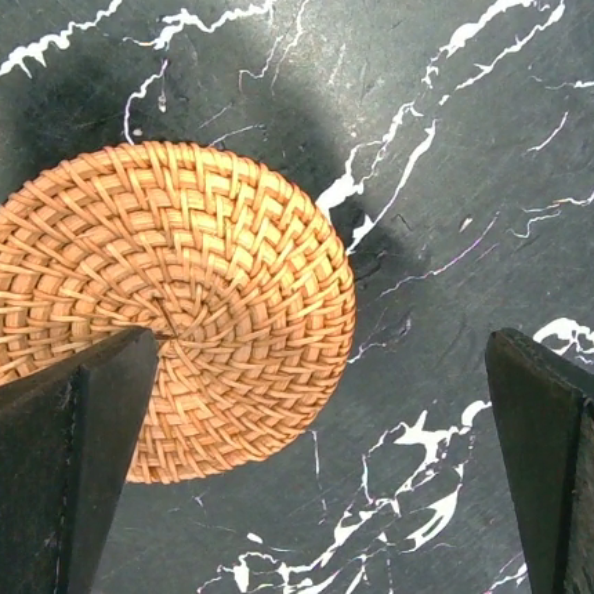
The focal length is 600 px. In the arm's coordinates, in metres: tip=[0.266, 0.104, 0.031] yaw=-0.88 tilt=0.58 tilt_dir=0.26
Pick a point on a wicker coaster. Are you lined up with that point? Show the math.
Wicker coaster: pixel (162, 238)
Spot straight below the gripper: (316, 339)
Error right in the picture ≈ -0.034 m
Error up in the picture ≈ 0.032 m
Picture right, in the arm's axes = (cos(yaw), sin(yaw)) = (cos(-0.88), sin(-0.88)) = (0.637, -0.771)
Picture up, in the arm's axes = (-sin(yaw), cos(yaw)) = (0.771, 0.637)
Move = error right × picture right + error up × picture up = -0.034 × (0.637, -0.771) + 0.032 × (0.771, 0.637) = (0.003, 0.047) m
New position = tip + move = (0.266, 0.104) + (0.003, 0.047) = (0.269, 0.151) m
Length of the move = √(0.003² + 0.047²) = 0.047 m
Lined up (within 0.02 m)? 0.047 ≥ 0.02, so no
